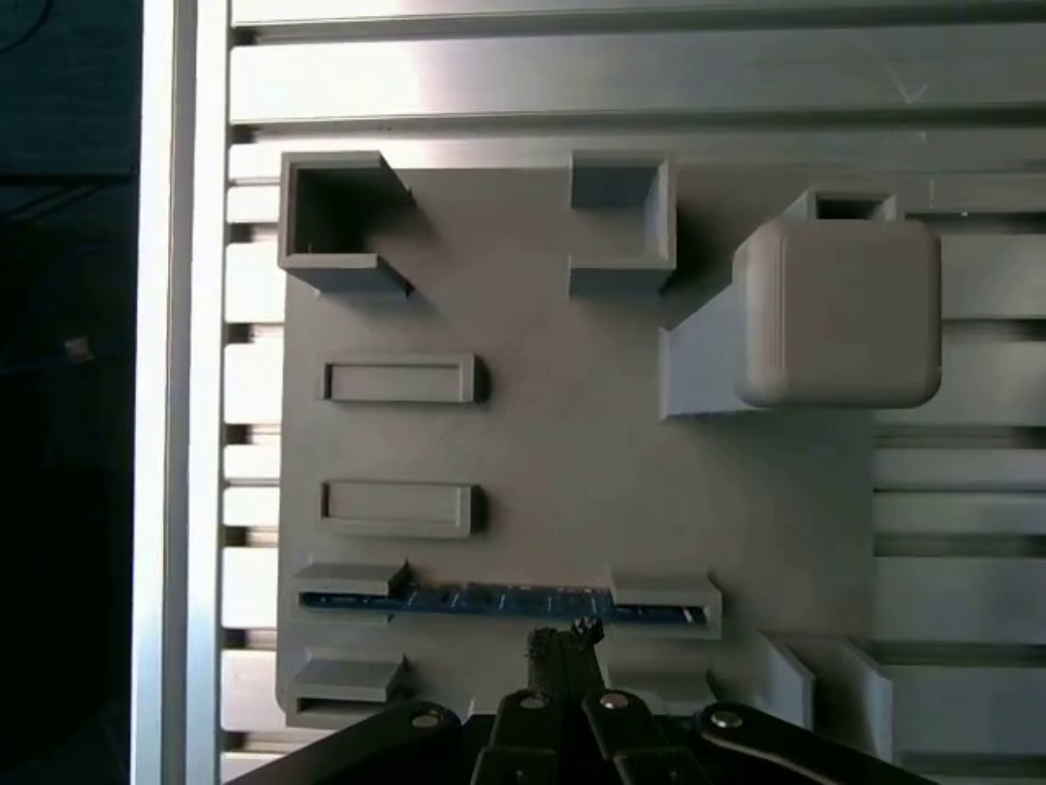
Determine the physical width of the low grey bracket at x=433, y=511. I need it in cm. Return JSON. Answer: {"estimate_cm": 1.9}
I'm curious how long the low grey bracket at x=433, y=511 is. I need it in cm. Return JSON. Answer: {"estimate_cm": 5.4}
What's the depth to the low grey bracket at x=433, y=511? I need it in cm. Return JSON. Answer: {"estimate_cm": 22.9}
